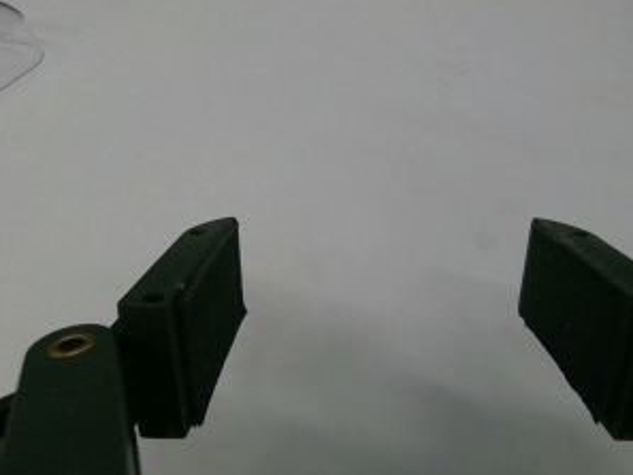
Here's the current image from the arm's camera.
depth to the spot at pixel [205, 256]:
81 millimetres
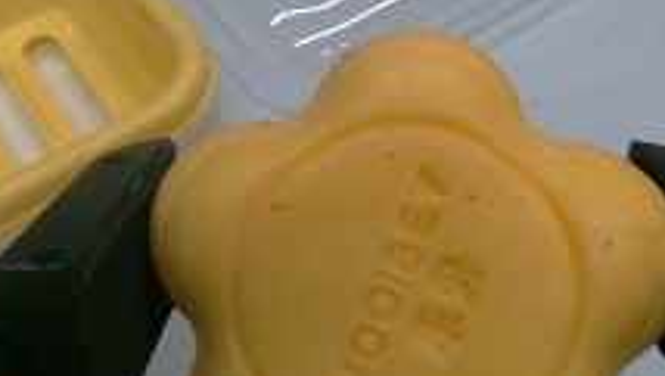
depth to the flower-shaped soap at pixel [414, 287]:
66 millimetres
